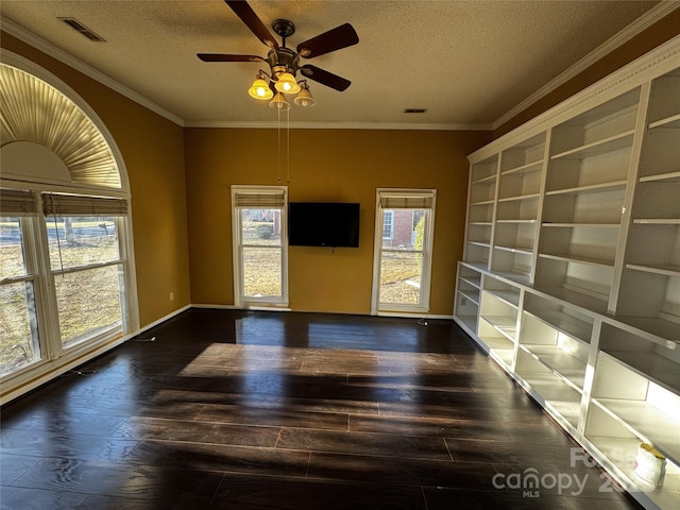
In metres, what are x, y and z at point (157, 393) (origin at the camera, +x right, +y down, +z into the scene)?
(-1.56, 1.19, 2.38)

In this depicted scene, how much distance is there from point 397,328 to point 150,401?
2935 mm

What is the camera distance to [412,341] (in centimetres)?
357

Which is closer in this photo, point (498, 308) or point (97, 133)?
point (97, 133)

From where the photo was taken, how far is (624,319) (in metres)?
1.74

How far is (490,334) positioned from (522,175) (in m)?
1.97

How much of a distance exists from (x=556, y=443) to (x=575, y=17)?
9.71ft

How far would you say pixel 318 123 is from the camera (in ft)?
13.5

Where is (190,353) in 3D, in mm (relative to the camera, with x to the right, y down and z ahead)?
(-1670, 1100, 3105)

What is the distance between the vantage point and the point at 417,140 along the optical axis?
13.4 ft

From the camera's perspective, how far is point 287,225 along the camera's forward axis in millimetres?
4359

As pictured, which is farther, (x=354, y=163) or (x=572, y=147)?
(x=354, y=163)

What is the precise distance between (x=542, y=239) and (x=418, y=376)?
175 centimetres

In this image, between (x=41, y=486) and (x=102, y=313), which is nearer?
(x=41, y=486)

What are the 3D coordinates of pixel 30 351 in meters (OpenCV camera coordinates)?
(-2.70, 0.84, 2.42)

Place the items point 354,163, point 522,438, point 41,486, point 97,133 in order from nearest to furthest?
point 41,486 → point 522,438 → point 97,133 → point 354,163

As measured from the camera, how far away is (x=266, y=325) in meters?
3.98

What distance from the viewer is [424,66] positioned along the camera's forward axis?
2.53m

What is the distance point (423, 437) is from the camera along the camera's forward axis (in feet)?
6.54

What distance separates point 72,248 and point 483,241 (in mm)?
4877

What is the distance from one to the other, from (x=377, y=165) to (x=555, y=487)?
12.4 ft

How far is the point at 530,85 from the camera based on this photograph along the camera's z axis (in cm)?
286

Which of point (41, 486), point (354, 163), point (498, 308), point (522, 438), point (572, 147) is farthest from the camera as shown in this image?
point (354, 163)
